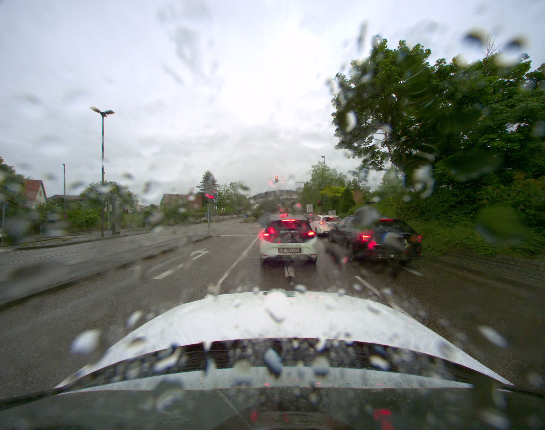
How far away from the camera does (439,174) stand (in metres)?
8.70

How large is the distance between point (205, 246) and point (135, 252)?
299 centimetres

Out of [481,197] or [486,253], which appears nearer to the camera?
[486,253]

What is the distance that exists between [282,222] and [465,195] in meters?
8.60

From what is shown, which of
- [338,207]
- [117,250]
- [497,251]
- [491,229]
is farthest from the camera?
[338,207]

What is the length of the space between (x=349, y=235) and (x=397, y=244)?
1258 millimetres

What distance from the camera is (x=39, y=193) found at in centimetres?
4266

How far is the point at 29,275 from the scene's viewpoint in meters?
4.96

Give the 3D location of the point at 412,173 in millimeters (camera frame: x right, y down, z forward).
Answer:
(7853, -2271, 11779)

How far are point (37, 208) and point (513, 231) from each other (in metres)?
56.8

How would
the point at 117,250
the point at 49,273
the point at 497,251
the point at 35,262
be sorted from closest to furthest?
the point at 49,273, the point at 497,251, the point at 35,262, the point at 117,250

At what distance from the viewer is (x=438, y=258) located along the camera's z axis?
6.68m

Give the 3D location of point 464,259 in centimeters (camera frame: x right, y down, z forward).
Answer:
(566, 135, 613)

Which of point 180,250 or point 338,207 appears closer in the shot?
point 180,250

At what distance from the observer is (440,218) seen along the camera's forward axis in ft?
28.6

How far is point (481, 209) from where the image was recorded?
772 cm

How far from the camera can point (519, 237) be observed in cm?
576

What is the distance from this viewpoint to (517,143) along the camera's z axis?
6.89m

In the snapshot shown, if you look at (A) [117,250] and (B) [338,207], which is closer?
(A) [117,250]

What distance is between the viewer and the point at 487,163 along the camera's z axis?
772 centimetres

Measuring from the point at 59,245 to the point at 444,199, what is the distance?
66.5ft

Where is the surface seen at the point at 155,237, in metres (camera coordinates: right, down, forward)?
(-9.24, 1.77, 15.60)

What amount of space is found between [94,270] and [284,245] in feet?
16.5
